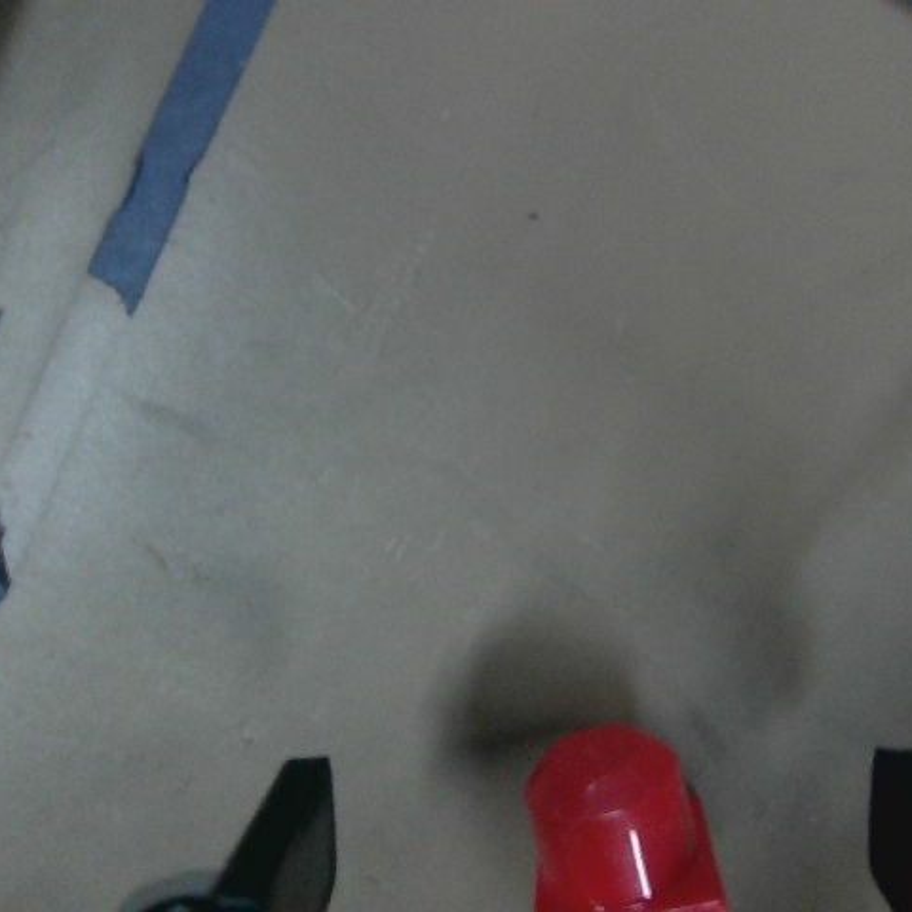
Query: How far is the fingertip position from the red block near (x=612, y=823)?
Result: 0.8 in
